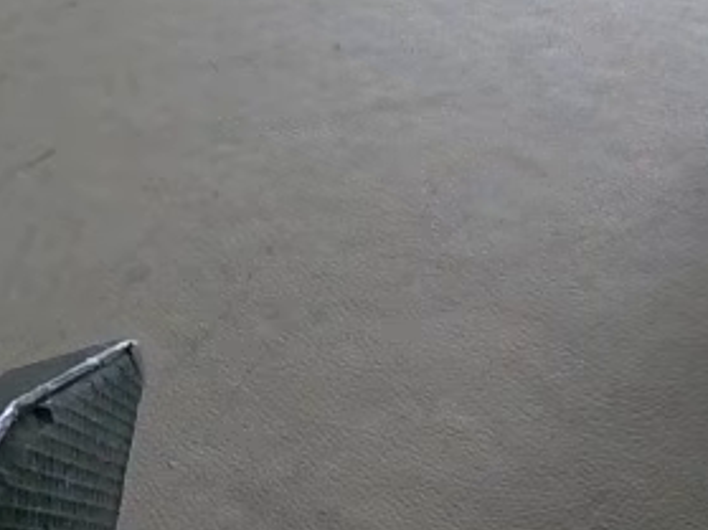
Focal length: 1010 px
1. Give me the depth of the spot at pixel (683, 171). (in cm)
About 14 cm.
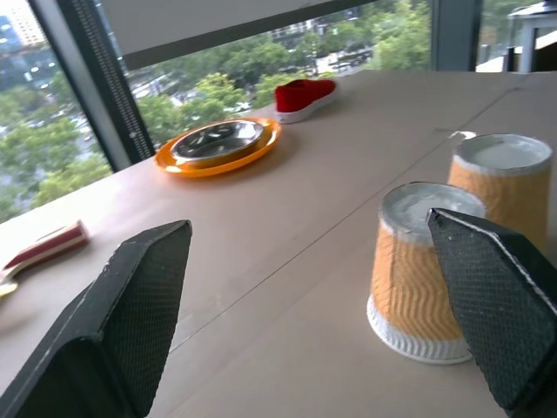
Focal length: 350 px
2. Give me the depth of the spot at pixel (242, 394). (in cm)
About 22 cm.
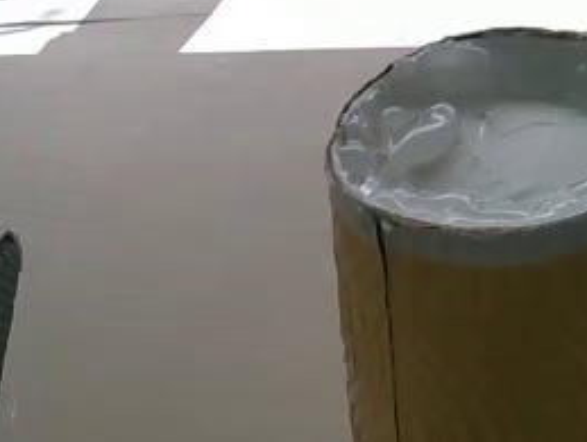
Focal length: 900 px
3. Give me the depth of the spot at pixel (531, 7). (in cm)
About 34 cm.
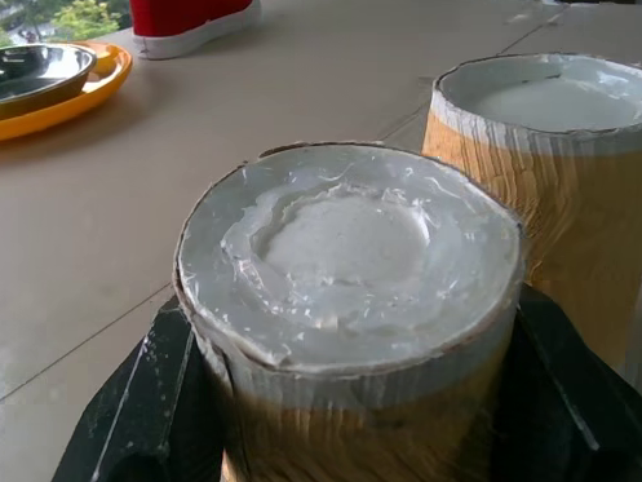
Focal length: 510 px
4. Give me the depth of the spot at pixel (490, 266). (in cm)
About 7 cm.
